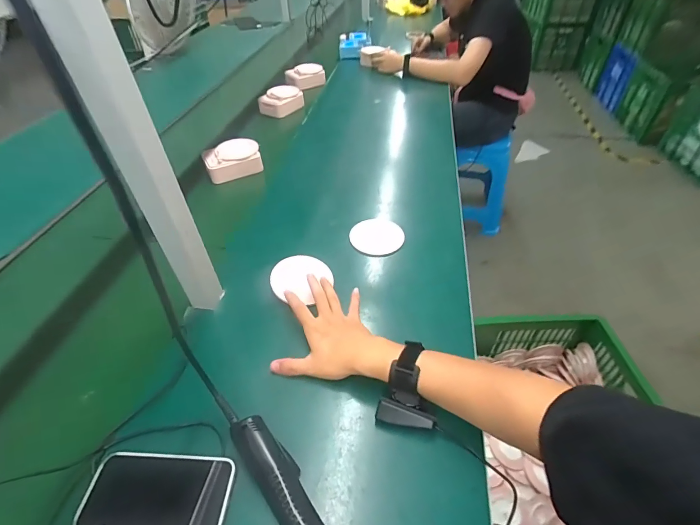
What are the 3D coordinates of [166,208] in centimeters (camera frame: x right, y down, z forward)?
(-22.6, -6.7, 45.0)

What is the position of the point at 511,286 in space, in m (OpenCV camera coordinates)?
(0.653, 0.096, 1.444)

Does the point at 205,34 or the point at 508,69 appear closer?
the point at 508,69

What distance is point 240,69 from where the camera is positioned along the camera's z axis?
1707mm

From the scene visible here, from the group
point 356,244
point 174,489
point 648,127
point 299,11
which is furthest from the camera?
point 648,127

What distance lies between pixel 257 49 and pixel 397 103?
839 mm

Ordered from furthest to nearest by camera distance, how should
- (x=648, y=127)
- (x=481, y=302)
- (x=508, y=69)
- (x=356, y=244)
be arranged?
(x=648, y=127) → (x=481, y=302) → (x=508, y=69) → (x=356, y=244)

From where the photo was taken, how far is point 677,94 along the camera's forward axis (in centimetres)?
175.3

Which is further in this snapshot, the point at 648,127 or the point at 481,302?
the point at 648,127

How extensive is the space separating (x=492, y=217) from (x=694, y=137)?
1.102m

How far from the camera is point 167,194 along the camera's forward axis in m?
0.446

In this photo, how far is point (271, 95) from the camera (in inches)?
42.66

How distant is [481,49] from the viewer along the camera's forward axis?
1165 millimetres

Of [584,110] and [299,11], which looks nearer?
[299,11]

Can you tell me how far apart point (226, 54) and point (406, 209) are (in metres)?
1.059

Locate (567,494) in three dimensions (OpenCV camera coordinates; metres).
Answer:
(0.182, 0.194, 0.300)

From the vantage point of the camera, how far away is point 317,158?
46.05 inches

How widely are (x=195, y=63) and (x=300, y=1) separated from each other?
24.08 inches

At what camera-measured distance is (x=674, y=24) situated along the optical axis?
1772 millimetres

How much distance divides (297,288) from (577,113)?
2.446 meters

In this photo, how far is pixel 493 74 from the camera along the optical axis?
130.3 cm

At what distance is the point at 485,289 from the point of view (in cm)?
149.3

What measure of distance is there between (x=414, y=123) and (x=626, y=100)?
1632mm
